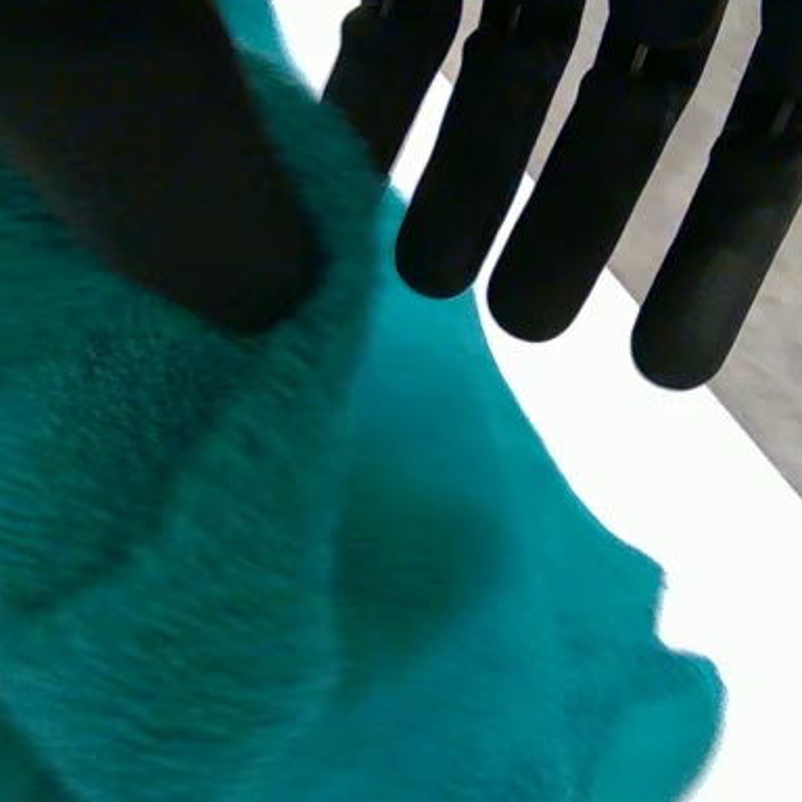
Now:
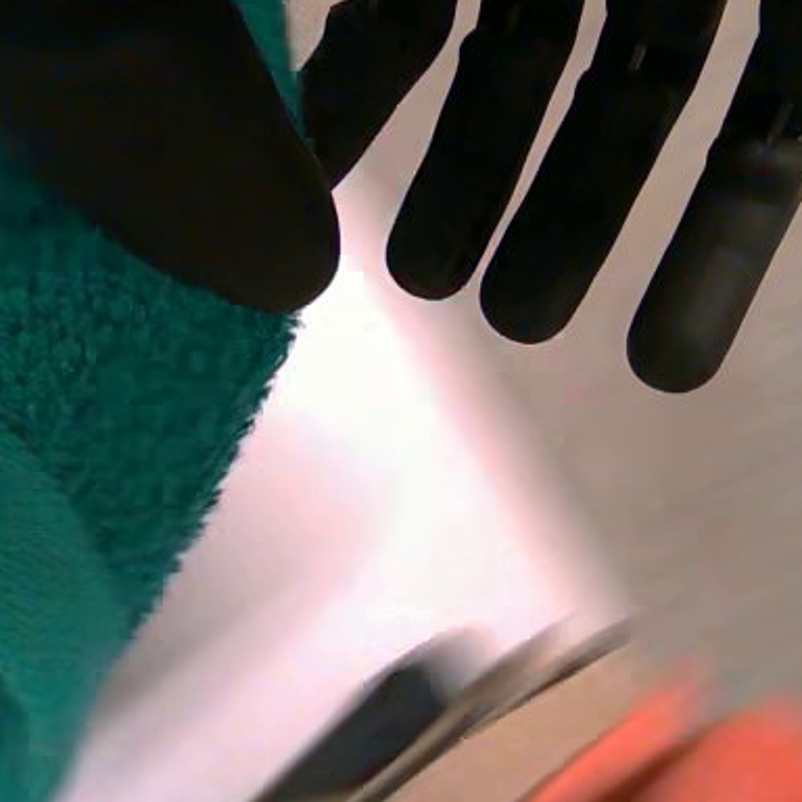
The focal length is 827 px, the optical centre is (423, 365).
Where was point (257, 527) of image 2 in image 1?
[721, 799]
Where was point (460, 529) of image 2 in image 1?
out of view
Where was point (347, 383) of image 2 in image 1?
[728, 565]
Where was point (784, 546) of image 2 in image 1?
out of view
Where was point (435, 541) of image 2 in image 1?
out of view
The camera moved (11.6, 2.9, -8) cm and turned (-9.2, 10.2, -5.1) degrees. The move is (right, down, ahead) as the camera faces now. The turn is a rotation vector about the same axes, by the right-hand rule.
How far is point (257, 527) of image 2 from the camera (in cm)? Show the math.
Match in image 1: (721, 799)
Lens distortion: small
Corrected for the turn = (721, 799) rotated by (9.2, -10.2, 5.1) degrees = (520, 643)
Parallax in x = 520 - 257 = 263 px
Pixels from centre = 520 - 423 = 97 px
Depth = (focal length * move right - pixels from centre * move ahead) / parallax = (827 * 11.6 - 97 * (-8)) / 263 = (9593.2 - (-776)) / 263 = 10369.2 / 263 = 39.4 cm
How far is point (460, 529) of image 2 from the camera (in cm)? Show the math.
Match in image 1: out of view, so can't triangulate
Estimated depth ~ 52.7 cm
